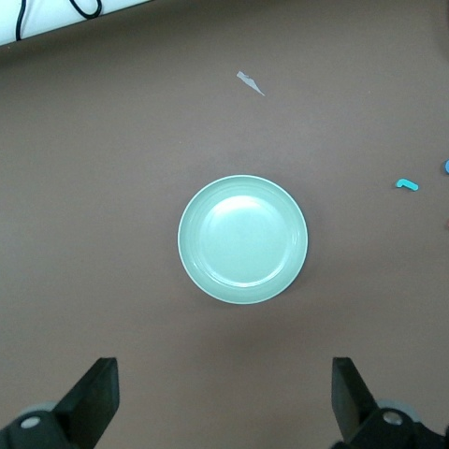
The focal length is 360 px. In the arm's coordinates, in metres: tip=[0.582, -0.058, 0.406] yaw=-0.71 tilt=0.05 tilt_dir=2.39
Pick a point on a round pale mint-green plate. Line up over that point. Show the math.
Round pale mint-green plate: at (242, 238)
Where the gripper would land: (256, 246)
Error right in the image ≈ -0.021 m
Error up in the image ≈ 0.012 m
Image right, in the arm's axes = (cos(yaw), sin(yaw)) = (cos(-0.71), sin(-0.71)) = (0.758, -0.652)
Image up, in the arm's axes = (-sin(yaw), cos(yaw)) = (0.652, 0.758)
Move = error right · image right + error up · image up = -0.021 · (0.758, -0.652) + 0.012 · (0.652, 0.758) = (-0.008, 0.023) m
New position = tip + move = (0.582, -0.058) + (-0.008, 0.023) = (0.574, -0.035) m
Length of the move = √((-0.008)² + 0.023²) = 0.024 m
Lined up before moving (within 0.02 m)? 0.024 ≥ 0.02, so no
